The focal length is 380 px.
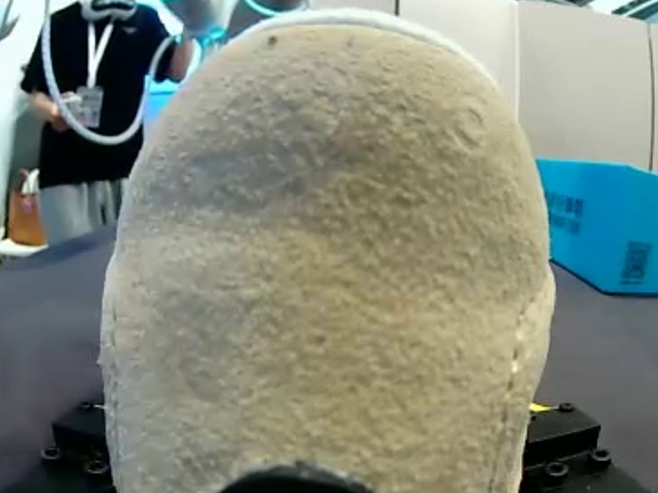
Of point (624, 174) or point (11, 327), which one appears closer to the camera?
point (11, 327)

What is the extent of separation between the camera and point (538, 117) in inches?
65.78

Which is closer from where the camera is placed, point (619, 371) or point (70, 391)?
point (70, 391)

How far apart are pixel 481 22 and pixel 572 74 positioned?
55.3 cm

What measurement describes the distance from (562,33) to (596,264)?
1.861 meters

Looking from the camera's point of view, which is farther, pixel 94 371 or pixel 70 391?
pixel 94 371

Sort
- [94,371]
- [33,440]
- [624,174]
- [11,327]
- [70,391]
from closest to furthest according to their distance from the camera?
1. [33,440]
2. [70,391]
3. [94,371]
4. [11,327]
5. [624,174]

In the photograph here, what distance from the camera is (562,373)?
0.188 metres

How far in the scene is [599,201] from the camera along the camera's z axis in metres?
0.353

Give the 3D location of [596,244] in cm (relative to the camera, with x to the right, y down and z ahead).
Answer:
(30.8, -0.3, 35.6)

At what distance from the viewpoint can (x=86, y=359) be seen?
0.555ft

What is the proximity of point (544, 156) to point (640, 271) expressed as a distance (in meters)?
1.651

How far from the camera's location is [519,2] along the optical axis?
5.148 ft

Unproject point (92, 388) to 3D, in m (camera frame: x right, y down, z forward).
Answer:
(-0.114, 0.068, 0.147)

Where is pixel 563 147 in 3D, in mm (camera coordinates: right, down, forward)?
(1210, -511, 1628)

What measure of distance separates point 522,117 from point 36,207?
2527mm

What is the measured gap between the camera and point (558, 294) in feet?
1.070

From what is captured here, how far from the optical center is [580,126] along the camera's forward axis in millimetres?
1559

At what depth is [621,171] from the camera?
310mm

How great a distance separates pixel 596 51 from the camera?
1416 millimetres

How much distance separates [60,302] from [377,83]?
28.4 cm

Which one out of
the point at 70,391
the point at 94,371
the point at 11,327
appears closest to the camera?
the point at 70,391

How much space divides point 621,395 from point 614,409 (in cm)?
2.0
